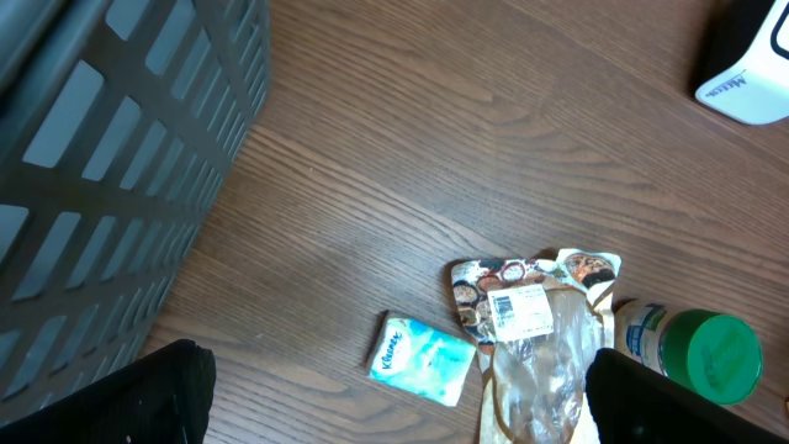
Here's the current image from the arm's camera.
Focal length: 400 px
Prompt: Which direction should the green-lidded jar be nudged, left or right, to bring it sideways toward the glossy teal tissue pack in the picture?
Response: left

Prompt: Would a rule saying the gripper must be to the left of the green-lidded jar, in the camera's view, be satisfied?
Response: yes

